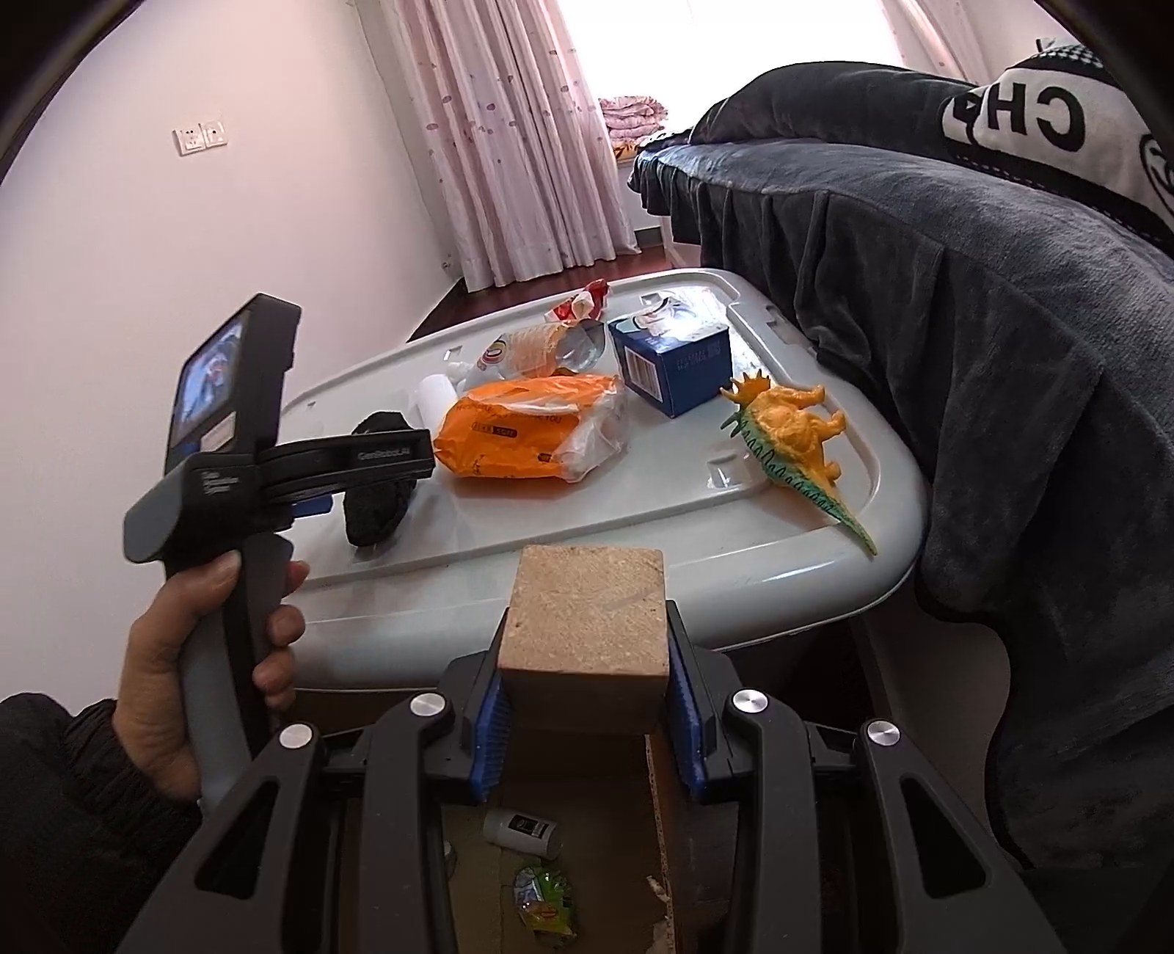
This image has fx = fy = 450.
Using a camera-centered coordinate system with x right, y down, z forward, where is the small white bottle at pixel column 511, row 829, in mm?
Answer: (-83, 329, 375)
